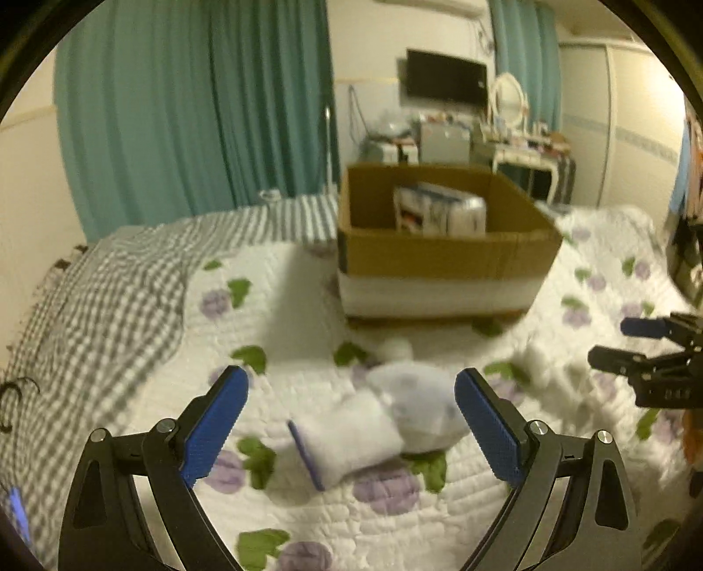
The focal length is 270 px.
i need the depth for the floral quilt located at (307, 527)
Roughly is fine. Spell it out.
Fourteen centimetres
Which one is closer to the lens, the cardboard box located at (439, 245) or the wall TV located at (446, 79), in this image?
The cardboard box
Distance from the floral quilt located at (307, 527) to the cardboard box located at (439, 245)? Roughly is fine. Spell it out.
Twenty-three centimetres
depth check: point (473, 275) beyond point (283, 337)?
No
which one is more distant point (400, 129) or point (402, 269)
Point (400, 129)
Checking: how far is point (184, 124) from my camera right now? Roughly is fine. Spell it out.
One hundred thirteen centimetres
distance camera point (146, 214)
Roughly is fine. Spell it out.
Ninety centimetres
